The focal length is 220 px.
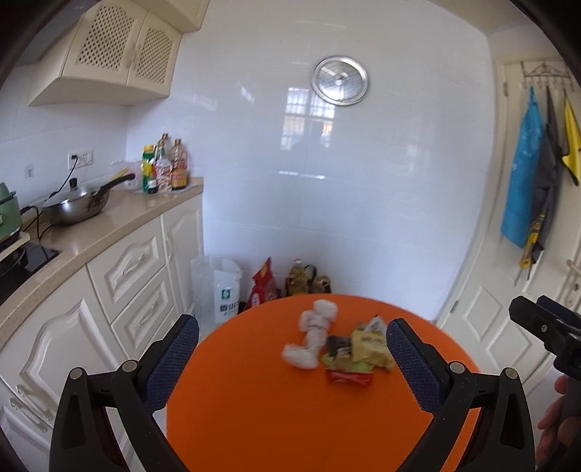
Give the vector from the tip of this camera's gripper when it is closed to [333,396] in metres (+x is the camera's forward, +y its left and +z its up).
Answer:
(0.135, -0.064, -0.184)

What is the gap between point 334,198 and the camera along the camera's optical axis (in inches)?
49.76

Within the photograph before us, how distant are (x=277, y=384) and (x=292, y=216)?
1.112 meters

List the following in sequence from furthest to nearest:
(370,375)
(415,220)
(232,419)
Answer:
(415,220) → (370,375) → (232,419)

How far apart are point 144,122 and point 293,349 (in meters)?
1.661

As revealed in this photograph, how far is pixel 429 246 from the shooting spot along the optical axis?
1.292 metres

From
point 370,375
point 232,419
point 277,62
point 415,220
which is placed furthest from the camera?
point 415,220

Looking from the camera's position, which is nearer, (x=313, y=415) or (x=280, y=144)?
(x=313, y=415)

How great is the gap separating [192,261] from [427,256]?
1.506 metres

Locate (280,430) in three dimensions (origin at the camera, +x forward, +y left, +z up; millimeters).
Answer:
(210, 11, -234)

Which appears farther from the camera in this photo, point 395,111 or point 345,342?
point 395,111

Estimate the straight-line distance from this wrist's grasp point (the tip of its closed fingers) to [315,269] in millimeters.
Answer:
1297

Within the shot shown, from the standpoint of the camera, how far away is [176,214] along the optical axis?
0.962m

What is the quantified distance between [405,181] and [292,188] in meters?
0.681

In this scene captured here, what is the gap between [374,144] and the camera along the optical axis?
44.15 inches

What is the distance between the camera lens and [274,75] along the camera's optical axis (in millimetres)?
1022

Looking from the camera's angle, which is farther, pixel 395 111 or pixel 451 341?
pixel 395 111

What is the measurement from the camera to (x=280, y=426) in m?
0.215

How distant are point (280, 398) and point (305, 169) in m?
1.158

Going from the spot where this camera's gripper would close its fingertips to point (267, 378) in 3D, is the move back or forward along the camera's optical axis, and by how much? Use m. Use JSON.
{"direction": "forward", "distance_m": 0.155}

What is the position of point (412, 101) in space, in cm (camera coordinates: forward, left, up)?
(98.1, -72.2, 83.6)

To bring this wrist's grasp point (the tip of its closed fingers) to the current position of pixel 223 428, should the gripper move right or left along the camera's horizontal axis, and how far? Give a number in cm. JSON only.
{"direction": "left", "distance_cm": 8.1}

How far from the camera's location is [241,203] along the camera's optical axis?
1.334 m

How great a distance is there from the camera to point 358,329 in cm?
39.8

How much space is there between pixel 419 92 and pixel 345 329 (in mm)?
1370

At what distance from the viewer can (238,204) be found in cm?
133.8

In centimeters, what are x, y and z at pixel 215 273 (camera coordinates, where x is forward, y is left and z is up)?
(123.3, 41.9, -17.3)
